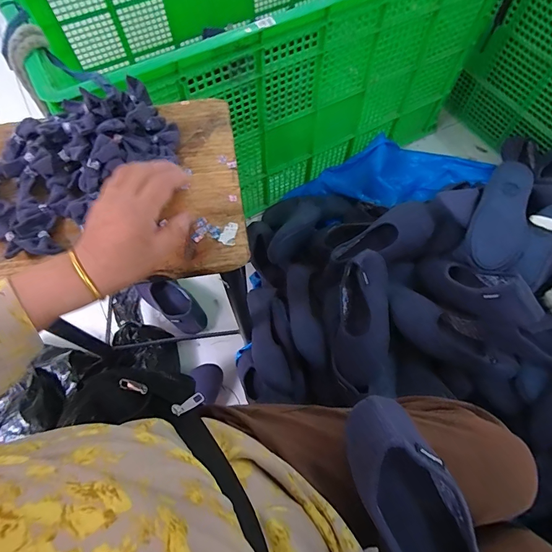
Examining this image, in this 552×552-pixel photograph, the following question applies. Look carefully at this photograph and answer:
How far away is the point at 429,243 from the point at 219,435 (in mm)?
629

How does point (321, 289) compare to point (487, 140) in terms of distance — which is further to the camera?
point (487, 140)

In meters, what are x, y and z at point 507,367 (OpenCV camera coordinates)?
(0.434, 0.172, 0.681)

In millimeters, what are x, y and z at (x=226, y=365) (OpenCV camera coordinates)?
(-123, 224, 911)

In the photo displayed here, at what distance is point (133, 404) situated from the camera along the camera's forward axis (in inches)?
16.78

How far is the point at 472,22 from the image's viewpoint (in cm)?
89.3

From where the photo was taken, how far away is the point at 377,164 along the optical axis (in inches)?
42.19

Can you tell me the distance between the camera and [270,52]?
687mm

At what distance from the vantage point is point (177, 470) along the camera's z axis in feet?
0.981

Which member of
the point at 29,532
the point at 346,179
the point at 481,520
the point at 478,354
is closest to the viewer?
the point at 29,532

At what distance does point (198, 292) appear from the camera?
3.168ft

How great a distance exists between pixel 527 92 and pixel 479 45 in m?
0.199

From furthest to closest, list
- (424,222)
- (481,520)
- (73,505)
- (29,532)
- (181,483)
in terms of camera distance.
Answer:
(424,222) > (481,520) > (181,483) > (73,505) > (29,532)

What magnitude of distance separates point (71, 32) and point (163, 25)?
0.284 m

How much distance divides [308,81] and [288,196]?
35.2 cm

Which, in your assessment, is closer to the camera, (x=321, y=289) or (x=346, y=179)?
(x=321, y=289)

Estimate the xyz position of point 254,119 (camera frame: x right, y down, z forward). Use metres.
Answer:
(-0.048, -0.350, 0.813)

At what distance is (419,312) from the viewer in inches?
28.25

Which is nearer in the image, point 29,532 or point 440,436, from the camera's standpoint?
point 29,532

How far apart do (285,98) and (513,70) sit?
2.357ft

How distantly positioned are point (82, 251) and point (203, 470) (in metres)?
0.229

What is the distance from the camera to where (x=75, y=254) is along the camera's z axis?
34.2 centimetres

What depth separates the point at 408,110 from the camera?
41.80 inches
